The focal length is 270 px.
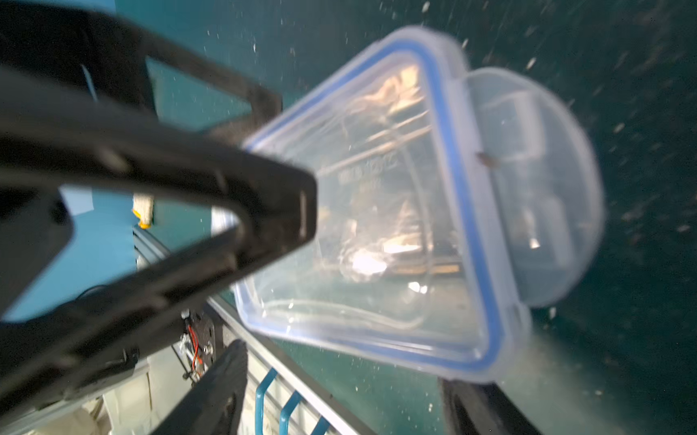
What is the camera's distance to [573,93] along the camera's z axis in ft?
0.304

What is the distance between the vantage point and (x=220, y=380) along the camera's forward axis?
2.90 inches

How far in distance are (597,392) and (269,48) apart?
9.32 inches

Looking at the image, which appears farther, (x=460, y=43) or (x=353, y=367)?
(x=353, y=367)

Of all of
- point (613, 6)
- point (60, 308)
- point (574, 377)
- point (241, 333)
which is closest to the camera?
point (60, 308)

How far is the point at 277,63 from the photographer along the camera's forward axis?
0.602ft

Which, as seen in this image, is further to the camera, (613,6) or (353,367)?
(353,367)

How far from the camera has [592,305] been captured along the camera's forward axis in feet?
0.324

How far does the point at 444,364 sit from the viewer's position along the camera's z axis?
3.53 inches

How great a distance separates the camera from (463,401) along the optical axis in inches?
2.87

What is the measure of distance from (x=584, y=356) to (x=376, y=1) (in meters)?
0.163

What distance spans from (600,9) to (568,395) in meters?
0.123

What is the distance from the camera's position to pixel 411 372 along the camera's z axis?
150mm

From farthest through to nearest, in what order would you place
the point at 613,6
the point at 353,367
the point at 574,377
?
the point at 353,367, the point at 574,377, the point at 613,6

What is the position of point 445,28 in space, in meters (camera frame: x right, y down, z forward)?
(0.041, -0.075, 0.114)

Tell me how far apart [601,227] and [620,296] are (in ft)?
0.070

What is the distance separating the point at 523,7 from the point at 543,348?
117 millimetres

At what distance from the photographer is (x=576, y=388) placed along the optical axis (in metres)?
0.106

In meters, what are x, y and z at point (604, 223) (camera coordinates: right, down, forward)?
(0.083, 0.002, 0.094)

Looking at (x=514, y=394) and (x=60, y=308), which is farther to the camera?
(x=514, y=394)

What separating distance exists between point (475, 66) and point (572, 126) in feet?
0.131

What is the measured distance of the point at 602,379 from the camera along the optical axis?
0.101m

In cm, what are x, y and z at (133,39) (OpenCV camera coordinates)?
(-9.0, -6.9, 10.5)
